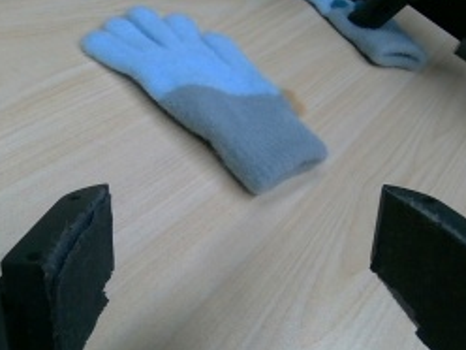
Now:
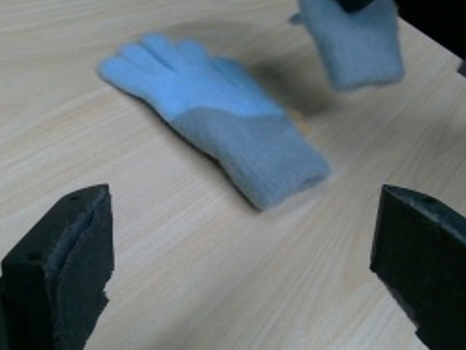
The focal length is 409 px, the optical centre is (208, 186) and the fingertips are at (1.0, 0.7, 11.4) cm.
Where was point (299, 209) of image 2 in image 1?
[295, 193]
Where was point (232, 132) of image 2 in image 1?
[224, 112]
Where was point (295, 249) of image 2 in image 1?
[291, 235]
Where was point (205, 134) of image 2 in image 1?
[196, 114]
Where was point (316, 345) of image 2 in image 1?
[313, 336]
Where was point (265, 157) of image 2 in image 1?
[260, 138]
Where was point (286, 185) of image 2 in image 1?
[281, 168]
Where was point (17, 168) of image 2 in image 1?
out of view
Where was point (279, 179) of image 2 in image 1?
[274, 162]
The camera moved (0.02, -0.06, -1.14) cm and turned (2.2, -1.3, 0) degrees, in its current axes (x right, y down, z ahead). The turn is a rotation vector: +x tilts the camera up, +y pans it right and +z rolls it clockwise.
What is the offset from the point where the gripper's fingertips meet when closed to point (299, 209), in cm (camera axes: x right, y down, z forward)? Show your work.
Match in image 1: (295, 193)
Lens distortion: small
With the camera's turn undone = (295, 193) rotated by (-2.2, 1.3, 0) degrees = (305, 209)
Shift in x = 305 - 299 = 6 px, too small to triangulate
Estimated depth ≈ 21.1 cm
Right of the camera = (x - centre x) × depth / focal length = (299 - 208) × 21.1 / 409 = 4.7 cm
Down from the camera = (y - centre y) × depth / focal length = (209 - 186) × 21.1 / 409 = 1.2 cm
Offset = (right, down, depth) - fingertips = (4.7, 1.2, 21.1) - (1.0, 0.7, 11.4) = (3.7, 0.5, 9.7) cm
Between the fingers? no
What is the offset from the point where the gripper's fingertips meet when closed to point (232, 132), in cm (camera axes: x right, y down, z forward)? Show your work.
Match in image 1: (224, 112)
Lens distortion: small
With the camera's turn undone = (224, 112) rotated by (-2.2, 1.3, 0) degrees = (233, 128)
Shift in y = 128 - 132 = -4 px, too small to triangulate
Estimated depth ≈ 20.5 cm
Right of the camera = (x - centre x) × depth / focal length = (232 - 208) × 20.5 / 409 = 1.2 cm
Down from the camera = (y - centre y) × depth / focal length = (132 - 186) × 20.5 / 409 = -2.7 cm
Offset = (right, down, depth) - fingertips = (1.2, -2.7, 20.5) - (1.0, 0.7, 11.4) = (0.2, -3.4, 9.1) cm
Between the fingers? no
